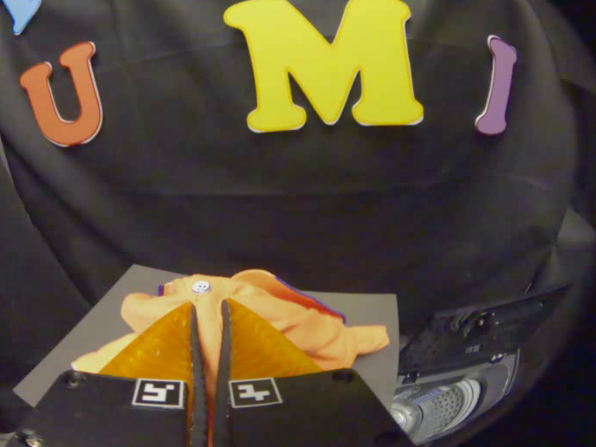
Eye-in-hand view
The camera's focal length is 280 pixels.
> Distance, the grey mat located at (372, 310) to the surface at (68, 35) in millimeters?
885 mm
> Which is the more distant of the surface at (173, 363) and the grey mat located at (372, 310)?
the grey mat located at (372, 310)
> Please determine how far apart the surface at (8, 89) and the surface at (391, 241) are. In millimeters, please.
1266 mm
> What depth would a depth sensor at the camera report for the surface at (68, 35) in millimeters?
341 mm
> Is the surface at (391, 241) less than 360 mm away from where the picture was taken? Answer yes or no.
no
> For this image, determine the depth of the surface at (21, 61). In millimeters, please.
346 mm
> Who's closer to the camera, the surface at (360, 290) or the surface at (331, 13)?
the surface at (331, 13)
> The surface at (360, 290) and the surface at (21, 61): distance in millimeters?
1375 mm
